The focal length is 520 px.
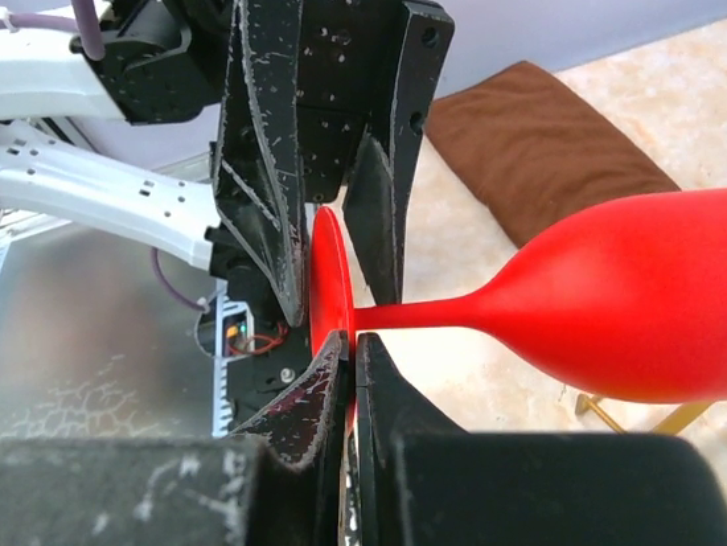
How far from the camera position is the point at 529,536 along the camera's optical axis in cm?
3.0

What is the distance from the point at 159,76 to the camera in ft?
0.93

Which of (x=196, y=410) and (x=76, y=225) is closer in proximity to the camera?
(x=196, y=410)

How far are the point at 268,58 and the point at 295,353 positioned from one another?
0.37 meters

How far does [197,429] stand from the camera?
1.650ft

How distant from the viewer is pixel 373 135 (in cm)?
21.9

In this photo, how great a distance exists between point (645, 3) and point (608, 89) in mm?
160

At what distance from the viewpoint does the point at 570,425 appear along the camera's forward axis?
1.370 feet

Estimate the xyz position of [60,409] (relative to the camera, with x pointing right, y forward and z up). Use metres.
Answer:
(-0.328, 0.560, -0.147)

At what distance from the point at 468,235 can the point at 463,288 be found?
68mm

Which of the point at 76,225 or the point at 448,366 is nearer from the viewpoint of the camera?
the point at 448,366

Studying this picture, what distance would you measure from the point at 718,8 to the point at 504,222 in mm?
486

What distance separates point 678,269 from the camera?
0.516 ft

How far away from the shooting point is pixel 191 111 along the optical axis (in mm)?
303

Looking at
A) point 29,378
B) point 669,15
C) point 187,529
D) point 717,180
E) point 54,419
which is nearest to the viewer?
point 187,529

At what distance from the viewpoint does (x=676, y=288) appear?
156mm

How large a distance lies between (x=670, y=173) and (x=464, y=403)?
32.8cm

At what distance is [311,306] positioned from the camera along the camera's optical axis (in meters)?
0.19

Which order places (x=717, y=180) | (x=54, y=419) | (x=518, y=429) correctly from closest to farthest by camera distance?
(x=518, y=429), (x=717, y=180), (x=54, y=419)

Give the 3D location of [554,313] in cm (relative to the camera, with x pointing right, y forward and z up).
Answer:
(6.1, 16.4, -1.3)

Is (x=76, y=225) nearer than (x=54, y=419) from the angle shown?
No

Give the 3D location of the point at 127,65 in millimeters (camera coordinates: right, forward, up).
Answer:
(-131, 287, 116)

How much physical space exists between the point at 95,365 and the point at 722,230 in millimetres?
602
